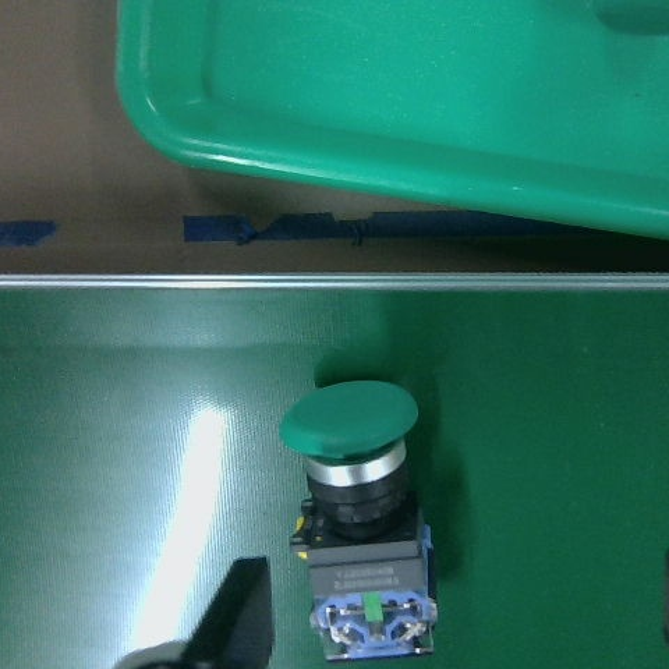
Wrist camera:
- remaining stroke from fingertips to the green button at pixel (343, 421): 2.2cm
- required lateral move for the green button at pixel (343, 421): Left
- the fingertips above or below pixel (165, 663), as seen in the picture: Above
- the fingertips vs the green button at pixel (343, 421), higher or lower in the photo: Lower
